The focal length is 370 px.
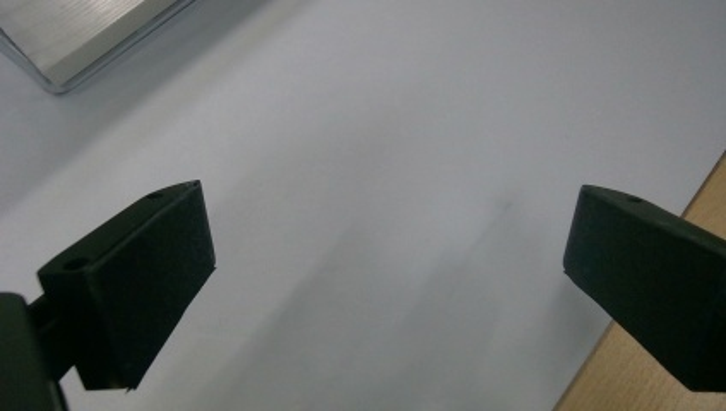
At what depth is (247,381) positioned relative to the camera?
0.12 metres

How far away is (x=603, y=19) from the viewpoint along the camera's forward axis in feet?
0.54

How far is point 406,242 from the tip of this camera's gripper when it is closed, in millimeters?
23

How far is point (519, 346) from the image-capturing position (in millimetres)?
112

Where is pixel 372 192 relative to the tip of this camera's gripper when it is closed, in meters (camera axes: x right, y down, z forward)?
(-0.006, -0.007, 0.030)

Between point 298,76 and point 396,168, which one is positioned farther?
point 298,76

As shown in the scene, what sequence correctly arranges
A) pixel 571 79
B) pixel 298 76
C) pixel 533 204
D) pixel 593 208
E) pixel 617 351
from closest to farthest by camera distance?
pixel 593 208 < pixel 617 351 < pixel 533 204 < pixel 571 79 < pixel 298 76

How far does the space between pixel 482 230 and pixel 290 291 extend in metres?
0.07

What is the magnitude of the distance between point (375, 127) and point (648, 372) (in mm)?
121

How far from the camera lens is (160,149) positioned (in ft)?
0.55

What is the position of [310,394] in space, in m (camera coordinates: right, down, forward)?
(-0.016, 0.058, 0.114)

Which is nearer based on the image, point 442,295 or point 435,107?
point 442,295

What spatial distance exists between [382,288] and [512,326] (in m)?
0.04

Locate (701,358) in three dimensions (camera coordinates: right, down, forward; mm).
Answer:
(56, 25, 61)

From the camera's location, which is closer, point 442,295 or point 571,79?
point 442,295

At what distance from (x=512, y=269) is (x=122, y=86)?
7.98 inches

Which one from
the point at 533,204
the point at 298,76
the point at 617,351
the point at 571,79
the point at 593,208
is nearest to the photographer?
the point at 593,208

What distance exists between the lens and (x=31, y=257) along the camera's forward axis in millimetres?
151

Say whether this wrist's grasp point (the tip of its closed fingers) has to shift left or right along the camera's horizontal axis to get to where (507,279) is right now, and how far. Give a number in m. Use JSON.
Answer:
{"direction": "right", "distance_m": 0.037}

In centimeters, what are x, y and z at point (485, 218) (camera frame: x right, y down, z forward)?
(4.3, 0.4, 13.1)

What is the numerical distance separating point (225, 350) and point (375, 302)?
5.3 centimetres

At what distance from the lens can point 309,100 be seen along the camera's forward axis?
0.548 feet

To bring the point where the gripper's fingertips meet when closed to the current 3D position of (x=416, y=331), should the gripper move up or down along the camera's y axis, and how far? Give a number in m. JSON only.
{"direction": "down", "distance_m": 0.038}

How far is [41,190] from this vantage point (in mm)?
166

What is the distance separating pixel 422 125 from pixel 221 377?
0.385 ft

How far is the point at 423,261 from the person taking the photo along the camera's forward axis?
0.13 metres

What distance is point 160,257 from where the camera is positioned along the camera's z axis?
0.07 metres
